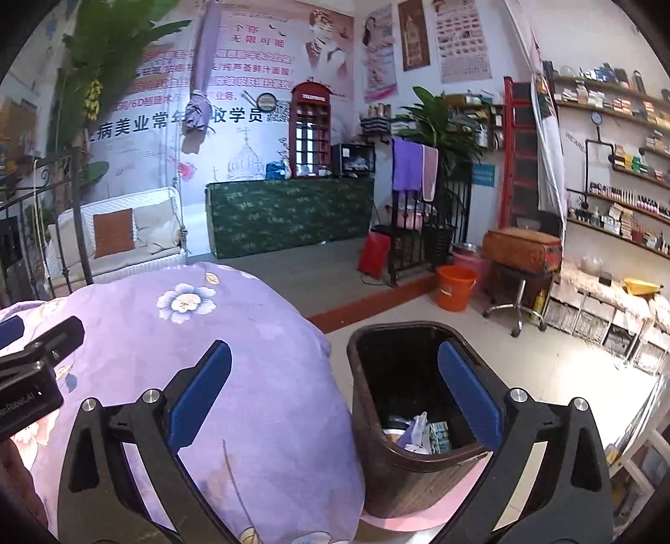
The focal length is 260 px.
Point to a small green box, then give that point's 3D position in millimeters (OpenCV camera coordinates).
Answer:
[438,435], at (191, 311, 389)

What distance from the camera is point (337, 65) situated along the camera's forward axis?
2725 mm

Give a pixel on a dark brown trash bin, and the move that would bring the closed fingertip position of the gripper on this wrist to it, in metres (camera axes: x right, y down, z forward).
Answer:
[377, 452], offset (0.043, 0.163, 0.101)

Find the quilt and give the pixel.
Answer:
[206,341]

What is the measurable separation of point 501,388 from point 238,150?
118.74 inches

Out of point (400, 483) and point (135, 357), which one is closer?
point (400, 483)

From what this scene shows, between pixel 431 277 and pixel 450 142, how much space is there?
115.6 centimetres

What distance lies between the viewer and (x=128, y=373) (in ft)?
0.789

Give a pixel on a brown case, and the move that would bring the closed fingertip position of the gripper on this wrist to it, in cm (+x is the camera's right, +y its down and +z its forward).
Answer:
(521, 251), offset (109.3, -15.4, 111.5)

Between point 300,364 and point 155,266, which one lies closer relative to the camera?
point 300,364

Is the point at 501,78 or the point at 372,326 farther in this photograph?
the point at 501,78

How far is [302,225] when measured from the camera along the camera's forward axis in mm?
2699

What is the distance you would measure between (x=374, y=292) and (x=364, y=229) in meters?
1.598

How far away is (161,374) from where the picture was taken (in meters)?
0.253

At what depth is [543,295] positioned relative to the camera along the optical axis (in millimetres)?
1412

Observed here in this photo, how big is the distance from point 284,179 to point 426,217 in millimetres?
1454

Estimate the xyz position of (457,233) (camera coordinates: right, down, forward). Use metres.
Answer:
(1.145, -0.363, 2.249)

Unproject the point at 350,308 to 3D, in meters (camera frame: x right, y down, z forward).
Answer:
(0.081, 0.225, 1.556)

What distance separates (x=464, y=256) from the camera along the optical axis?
72.74 inches

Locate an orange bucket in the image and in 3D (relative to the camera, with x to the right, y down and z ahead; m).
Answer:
(455, 288), at (0.807, 0.116, 1.628)

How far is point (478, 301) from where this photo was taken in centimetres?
181.7

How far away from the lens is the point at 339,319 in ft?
4.987
